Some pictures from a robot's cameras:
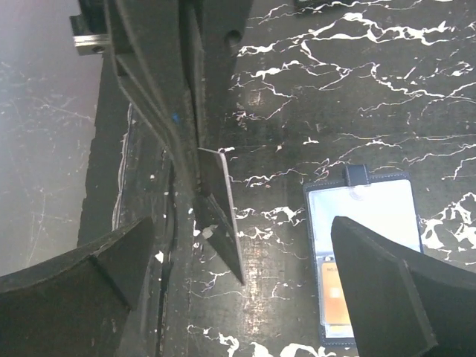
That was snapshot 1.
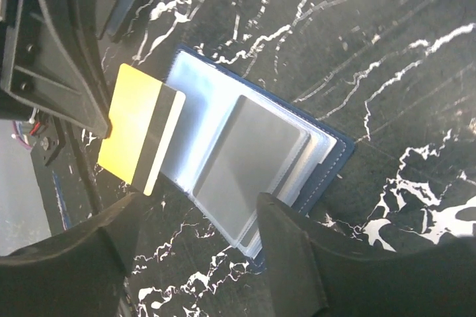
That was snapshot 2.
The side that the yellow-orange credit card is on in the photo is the left.
